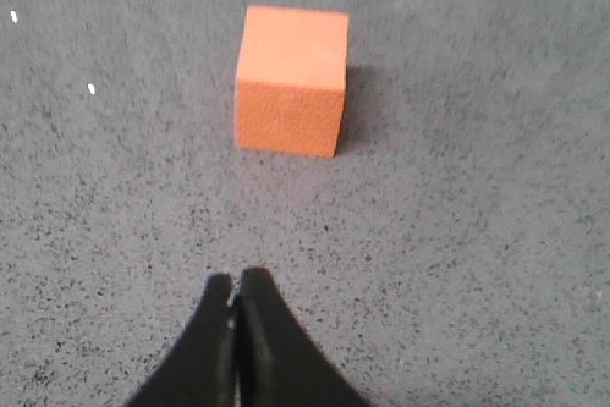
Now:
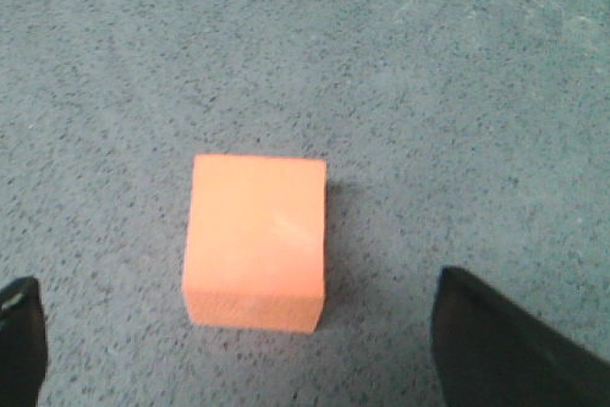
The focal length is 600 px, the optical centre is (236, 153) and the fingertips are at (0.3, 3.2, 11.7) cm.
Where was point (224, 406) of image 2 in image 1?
[259, 198]
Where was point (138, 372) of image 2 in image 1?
[191, 173]
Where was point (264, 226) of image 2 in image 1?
[300, 49]
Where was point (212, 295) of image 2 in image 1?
[257, 88]
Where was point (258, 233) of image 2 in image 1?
[295, 51]
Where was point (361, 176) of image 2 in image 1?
[376, 64]
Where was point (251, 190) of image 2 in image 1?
[290, 27]
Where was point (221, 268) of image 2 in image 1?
[265, 70]
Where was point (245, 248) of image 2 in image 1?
[284, 58]
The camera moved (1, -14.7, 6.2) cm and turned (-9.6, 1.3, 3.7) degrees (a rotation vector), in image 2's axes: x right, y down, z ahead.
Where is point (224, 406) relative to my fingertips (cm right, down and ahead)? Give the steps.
Same point in image 1: (259, 198)
Lens distortion: small
Corrected for the turn = (259, 198) rotated by (9.6, -1.3, -3.7) degrees = (245, 96)
Parallax in y = 96 − 406 = -310 px
Pixels from centre = 96 − 153 = -57 px
Depth = (focal length × move down − pixels from centre × move ahead) ÷ parallax = (600 × (-14.7) − (-57) × 6.2) ÷ (-310) = (-8820 − (-353.4)) ÷ (-310) = -8466.6 ÷ (-310) = 27.3 cm
Right of the camera = (x − centre x) × depth ÷ focal length = (224 − 236) × 27.3 ÷ 600 = -0.5 cm
Down from the camera = (y − centre y) × depth ÷ focal length = (406 − 153) × 27.3 ÷ 600 = 11.5 cm
From the fingertips = (right, down, depth) − fingertips = (-0.5, 11.5, 27.3) − (0.3, 3.2, 11.7) = (-0.8, 8.3, 15.6) cm
Would the fingertips close on that exact spot? no
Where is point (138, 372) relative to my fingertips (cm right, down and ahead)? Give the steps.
Same point in image 1: (191, 173)
Lens distortion: small
Corrected for the turn = (191, 173) rotated by (9.6, -1.3, -3.7) degrees = (175, 75)
Parallax in y = 75 − 372 = -297 px
Pixels from centre = 75 − 153 = -78 px
Depth = (focal length × move down − pixels from centre × move ahead) ÷ parallax = (600 × (-14.7) − (-78) × 6.2) ÷ (-297) = (-8820 − (-483.6)) ÷ (-297) = -8336.4 ÷ (-297) = 28.1 cm
Right of the camera = (x − centre x) × depth ÷ focal length = (138 − 236) × 28.1 ÷ 600 = -4.6 cm
Down from the camera = (y − centre y) × depth ÷ focal length = (372 − 153) × 28.1 ÷ 600 = 10.3 cm
From the fingertips = (right, down, depth) − fingertips = (-4.6, 10.3, 28.1) − (0.3, 3.2, 11.7) = (-4.9, 7.1, 16.4) cm
Would the fingertips close on that exact spot? no
